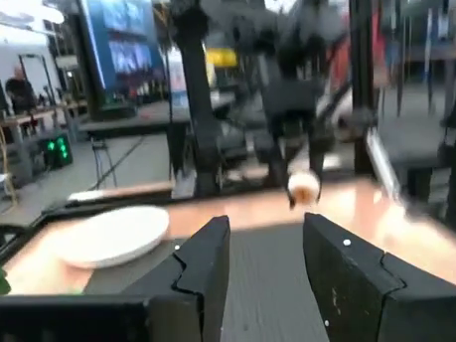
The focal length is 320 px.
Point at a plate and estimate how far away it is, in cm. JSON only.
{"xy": [118, 234], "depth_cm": 59.6}
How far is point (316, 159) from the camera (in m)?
0.371
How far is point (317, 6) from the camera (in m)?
0.358
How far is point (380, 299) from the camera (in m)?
0.059
